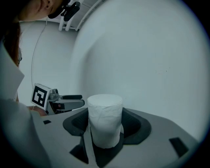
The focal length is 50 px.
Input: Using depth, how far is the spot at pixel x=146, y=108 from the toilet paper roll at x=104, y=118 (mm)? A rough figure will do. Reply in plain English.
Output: The spot at pixel x=146, y=108 and the toilet paper roll at x=104, y=118 sit about 86 mm from each other.
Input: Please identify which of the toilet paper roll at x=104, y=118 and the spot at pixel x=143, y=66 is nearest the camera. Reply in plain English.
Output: Between the toilet paper roll at x=104, y=118 and the spot at pixel x=143, y=66, the one closer to the camera is the toilet paper roll at x=104, y=118.
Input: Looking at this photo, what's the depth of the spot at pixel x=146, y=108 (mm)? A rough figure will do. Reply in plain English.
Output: Along the camera's viewing axis, the spot at pixel x=146, y=108 is 77 mm out.
